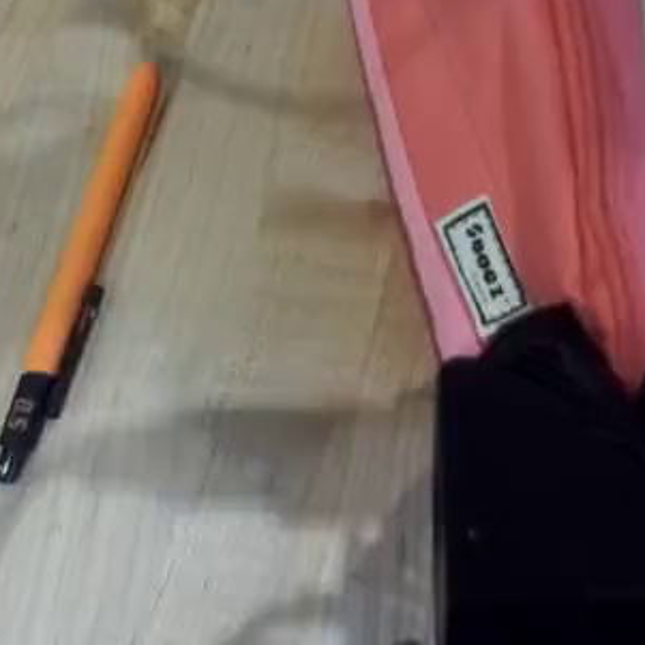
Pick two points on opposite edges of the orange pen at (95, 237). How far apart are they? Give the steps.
Physical span ≈ 14.4 cm
Edges: (11, 481), (155, 64)
Span in pixels = √((155 - 11)² + (481 - 64)²) = 441 px
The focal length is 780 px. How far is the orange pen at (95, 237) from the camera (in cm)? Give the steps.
Distance from the camera = focal length × physical span / span in pixels = 780 × 14.4 / 441 = 25.5 cm
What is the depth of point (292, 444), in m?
0.246
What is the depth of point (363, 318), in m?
0.260
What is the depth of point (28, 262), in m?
0.257
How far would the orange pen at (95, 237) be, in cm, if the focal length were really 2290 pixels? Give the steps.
Distance from the camera = focal length × physical span / span in pixels = 2290 × 14.4 / 441 = 74.8 cm
